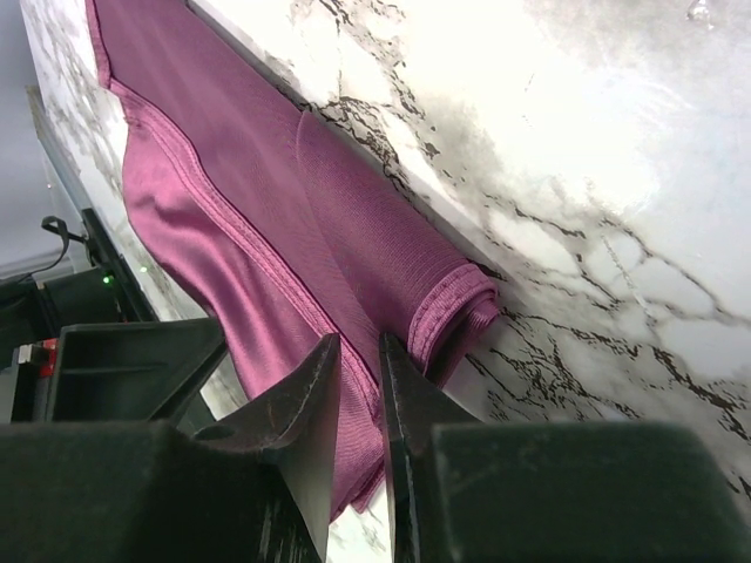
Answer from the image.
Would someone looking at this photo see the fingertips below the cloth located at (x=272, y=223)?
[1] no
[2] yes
2

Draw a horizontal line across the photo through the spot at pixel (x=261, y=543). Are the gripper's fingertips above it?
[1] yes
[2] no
1

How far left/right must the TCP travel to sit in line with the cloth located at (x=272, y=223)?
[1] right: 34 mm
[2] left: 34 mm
2

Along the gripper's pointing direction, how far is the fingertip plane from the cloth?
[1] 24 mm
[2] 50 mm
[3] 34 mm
2

